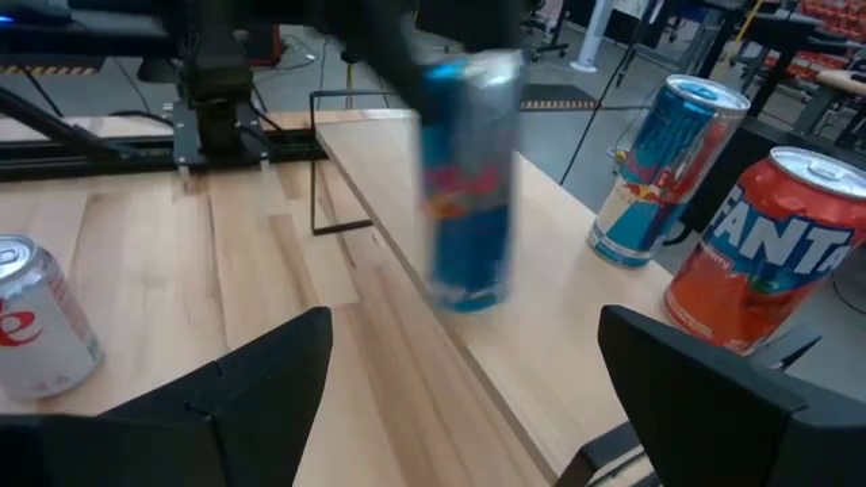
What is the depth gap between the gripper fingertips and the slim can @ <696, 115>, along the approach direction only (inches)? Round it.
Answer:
7 inches
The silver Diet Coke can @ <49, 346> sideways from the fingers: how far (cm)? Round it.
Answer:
Left 29 centimetres
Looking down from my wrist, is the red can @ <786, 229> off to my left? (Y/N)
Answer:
N
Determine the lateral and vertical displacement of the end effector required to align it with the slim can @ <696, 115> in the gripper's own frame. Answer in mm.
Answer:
Right 155 millimetres, up 37 millimetres
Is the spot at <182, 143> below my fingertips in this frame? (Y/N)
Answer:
N
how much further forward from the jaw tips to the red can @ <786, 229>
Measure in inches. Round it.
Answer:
5 inches
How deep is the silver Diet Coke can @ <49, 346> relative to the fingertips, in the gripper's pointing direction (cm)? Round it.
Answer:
18 centimetres
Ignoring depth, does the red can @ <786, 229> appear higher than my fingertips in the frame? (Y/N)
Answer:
Y
